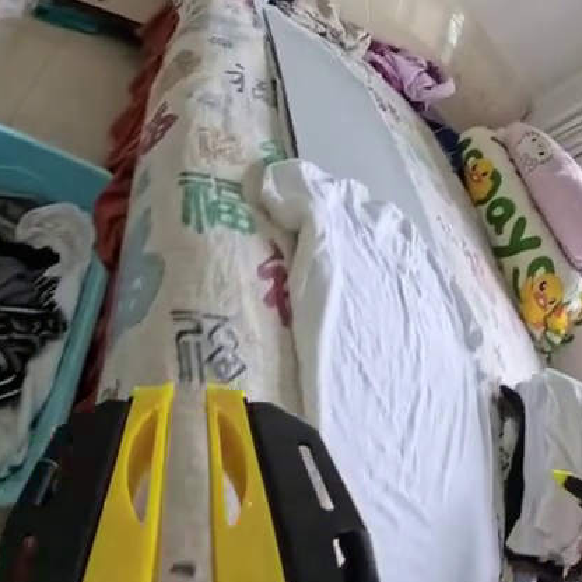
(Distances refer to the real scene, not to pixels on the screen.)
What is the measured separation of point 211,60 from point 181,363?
658mm

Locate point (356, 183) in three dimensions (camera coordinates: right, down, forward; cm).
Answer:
(12.1, -19.3, 71.8)

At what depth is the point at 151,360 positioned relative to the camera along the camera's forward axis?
34.9cm

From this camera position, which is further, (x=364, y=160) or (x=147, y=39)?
(x=147, y=39)

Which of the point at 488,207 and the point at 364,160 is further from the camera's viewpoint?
the point at 488,207

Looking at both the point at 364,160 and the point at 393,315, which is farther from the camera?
the point at 364,160

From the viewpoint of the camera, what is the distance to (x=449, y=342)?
0.74 metres

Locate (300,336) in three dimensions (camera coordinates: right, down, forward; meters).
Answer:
(0.011, 0.050, 0.442)

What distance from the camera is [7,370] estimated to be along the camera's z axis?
443 mm

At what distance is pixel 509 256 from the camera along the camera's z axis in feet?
5.32

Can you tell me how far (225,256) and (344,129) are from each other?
62.6 cm

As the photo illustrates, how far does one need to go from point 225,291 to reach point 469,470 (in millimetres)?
511

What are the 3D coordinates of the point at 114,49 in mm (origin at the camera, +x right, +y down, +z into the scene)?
(-632, -1018, 1364)

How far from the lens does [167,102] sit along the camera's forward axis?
2.058ft

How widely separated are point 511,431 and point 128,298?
2.871ft

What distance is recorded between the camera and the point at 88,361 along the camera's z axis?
505 mm

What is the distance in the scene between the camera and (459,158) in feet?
6.45

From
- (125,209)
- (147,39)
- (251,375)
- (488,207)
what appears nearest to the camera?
(251,375)

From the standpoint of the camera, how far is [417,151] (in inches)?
58.38

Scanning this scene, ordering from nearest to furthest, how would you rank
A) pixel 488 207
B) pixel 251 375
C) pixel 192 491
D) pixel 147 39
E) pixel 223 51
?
pixel 192 491 < pixel 251 375 < pixel 223 51 < pixel 147 39 < pixel 488 207

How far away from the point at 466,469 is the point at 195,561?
0.52 meters

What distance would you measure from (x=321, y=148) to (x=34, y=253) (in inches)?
22.59

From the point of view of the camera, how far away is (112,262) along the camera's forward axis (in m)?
0.53
